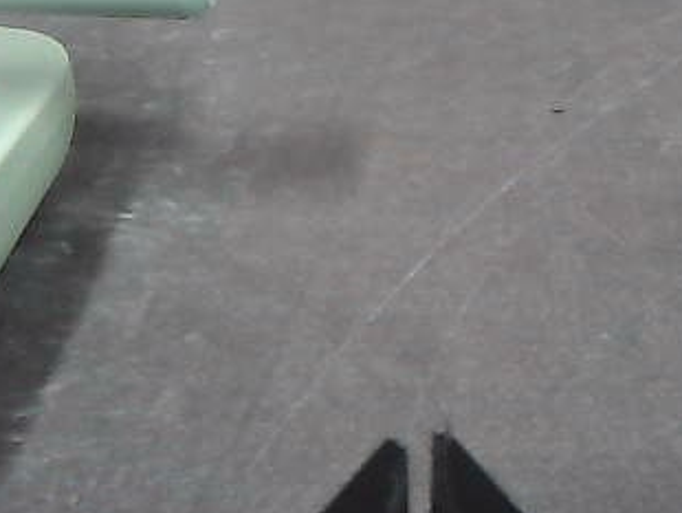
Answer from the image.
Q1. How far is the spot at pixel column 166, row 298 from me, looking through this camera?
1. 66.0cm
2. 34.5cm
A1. 2. 34.5cm

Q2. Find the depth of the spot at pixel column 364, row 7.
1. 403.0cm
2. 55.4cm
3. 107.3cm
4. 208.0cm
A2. 2. 55.4cm

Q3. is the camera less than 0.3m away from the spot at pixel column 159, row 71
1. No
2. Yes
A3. 1. No

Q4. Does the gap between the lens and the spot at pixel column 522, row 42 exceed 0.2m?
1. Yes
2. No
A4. 1. Yes

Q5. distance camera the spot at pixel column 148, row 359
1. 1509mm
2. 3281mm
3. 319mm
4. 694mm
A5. 3. 319mm

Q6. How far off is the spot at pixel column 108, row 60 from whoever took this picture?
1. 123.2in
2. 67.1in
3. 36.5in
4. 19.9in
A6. 4. 19.9in

